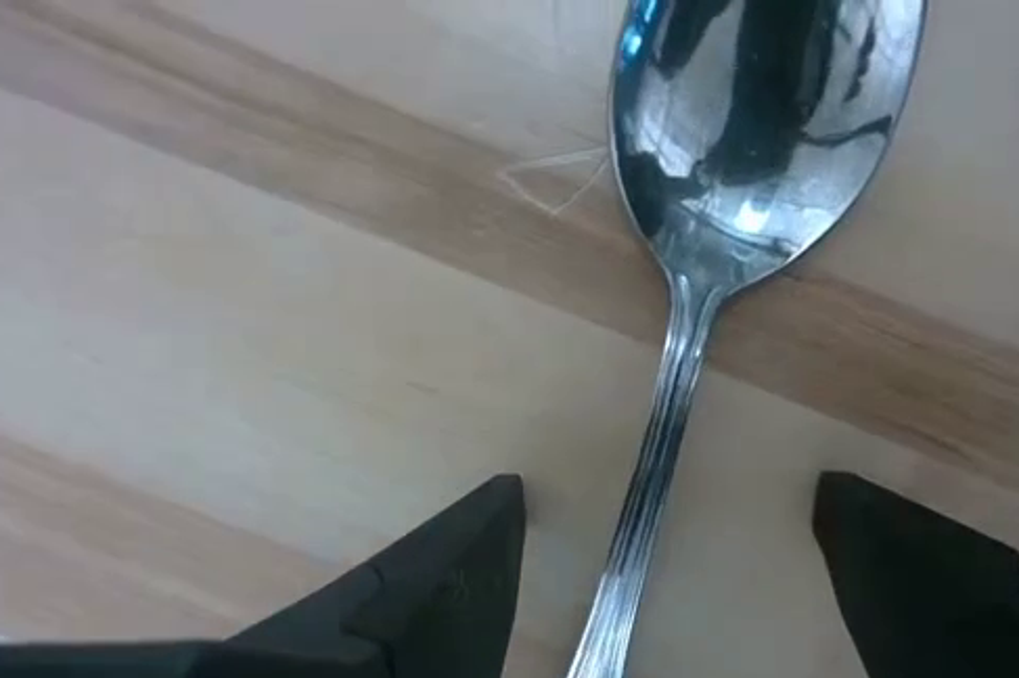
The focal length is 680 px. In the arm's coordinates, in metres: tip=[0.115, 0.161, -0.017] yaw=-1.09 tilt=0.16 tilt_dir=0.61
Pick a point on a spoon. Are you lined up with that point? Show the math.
Spoon: at (762, 82)
Spot straight below the gripper: (672, 493)
Gap right in the picture ~ 0.011 m
Gap up in the picture ~ 0.062 m
Picture right, in the arm's axes = (cos(yaw), sin(yaw)) = (cos(-1.09), sin(-1.09)) = (0.462, -0.887)
Picture up, in the arm's axes = (-sin(yaw), cos(yaw)) = (0.887, 0.462)
Move = gap right * picture right + gap up * picture up = 0.011 * (0.462, -0.887) + 0.062 * (0.887, 0.462) = (0.060, 0.019) m
Target = tip + move = (0.115, 0.161) + (0.060, 0.019) = (0.175, 0.180) m
Length of the move = sqrt(0.060**2 + 0.019**2) = 0.063 m
Lined up (within 0.02 m)? 0.063 >= 0.02, so no
